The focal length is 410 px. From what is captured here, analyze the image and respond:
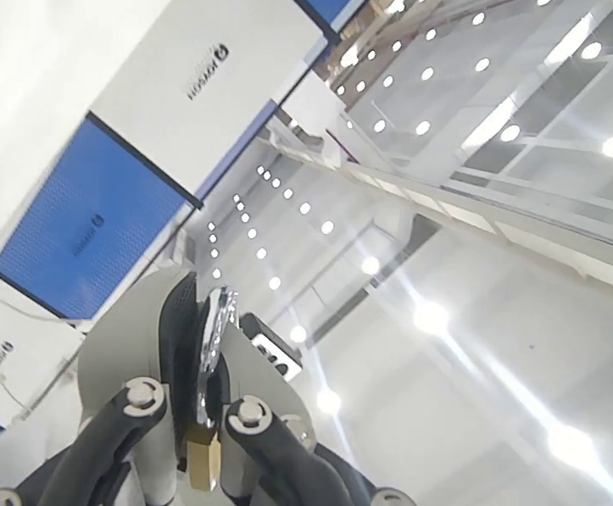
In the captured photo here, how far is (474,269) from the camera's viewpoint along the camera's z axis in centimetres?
740.8

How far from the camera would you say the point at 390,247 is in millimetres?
9068

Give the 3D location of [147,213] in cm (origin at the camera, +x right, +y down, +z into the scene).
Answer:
(-120.1, -32.4, 301.7)

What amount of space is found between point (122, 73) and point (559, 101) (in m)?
7.643

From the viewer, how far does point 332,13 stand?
2.864m

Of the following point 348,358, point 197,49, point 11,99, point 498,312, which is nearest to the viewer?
point 11,99

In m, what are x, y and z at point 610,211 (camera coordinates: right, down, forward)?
(4.044, -0.524, 6.412)

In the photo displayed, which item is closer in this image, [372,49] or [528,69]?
[528,69]

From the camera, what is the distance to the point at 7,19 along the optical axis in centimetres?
20.0

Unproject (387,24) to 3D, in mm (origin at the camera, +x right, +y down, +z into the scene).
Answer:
(1837, -5420, 11002)

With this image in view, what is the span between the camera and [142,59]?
271.1cm

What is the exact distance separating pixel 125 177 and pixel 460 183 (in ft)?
22.805

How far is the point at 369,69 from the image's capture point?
11.228 metres

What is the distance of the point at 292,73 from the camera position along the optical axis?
9.613ft

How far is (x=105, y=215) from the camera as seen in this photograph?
115.75 inches

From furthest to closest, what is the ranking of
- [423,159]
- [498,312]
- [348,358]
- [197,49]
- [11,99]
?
[423,159], [348,358], [498,312], [197,49], [11,99]

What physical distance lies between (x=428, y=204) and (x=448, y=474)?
4.928 m

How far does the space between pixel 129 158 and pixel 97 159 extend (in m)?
0.234

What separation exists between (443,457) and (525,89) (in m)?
6.424

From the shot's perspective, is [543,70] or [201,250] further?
[201,250]

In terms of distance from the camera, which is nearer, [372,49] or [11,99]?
[11,99]

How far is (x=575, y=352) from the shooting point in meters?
6.048

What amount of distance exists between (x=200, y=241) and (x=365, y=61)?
20.006 ft
